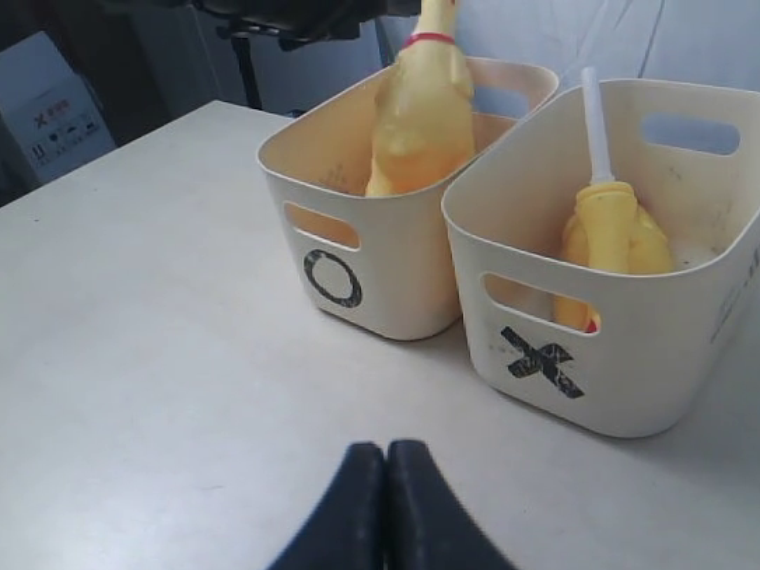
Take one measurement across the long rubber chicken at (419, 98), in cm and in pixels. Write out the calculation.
Actual size ≈ 7.2 cm
Edges: (377, 94), (470, 104)
Apparent size = √((470 − 377)² + (104 − 94)²) = 94 px
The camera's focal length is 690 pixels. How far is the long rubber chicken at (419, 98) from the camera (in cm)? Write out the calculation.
Depth = focal length × actual size ÷ apparent size = 690 × 7.2 ÷ 94 = 52.9 cm
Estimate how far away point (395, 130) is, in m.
0.519
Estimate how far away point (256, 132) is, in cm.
94.7
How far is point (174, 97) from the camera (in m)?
2.021
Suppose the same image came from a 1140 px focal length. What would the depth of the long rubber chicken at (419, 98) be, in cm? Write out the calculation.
Depth = focal length × actual size ÷ apparent size = 1140 × 7.2 ÷ 94 = 87.3 cm
